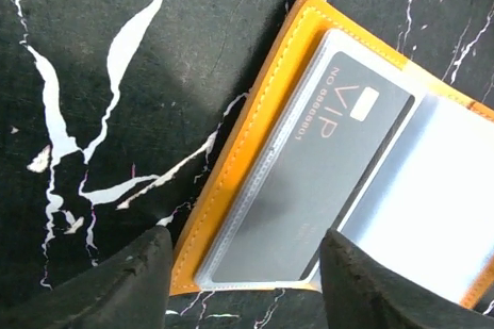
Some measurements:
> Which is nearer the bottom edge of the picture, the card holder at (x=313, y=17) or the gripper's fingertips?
The gripper's fingertips
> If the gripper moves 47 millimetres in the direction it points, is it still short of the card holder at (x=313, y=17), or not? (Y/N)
N
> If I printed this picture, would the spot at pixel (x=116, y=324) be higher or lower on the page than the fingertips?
Lower
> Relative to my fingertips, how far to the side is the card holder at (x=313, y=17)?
Right: 20 millimetres
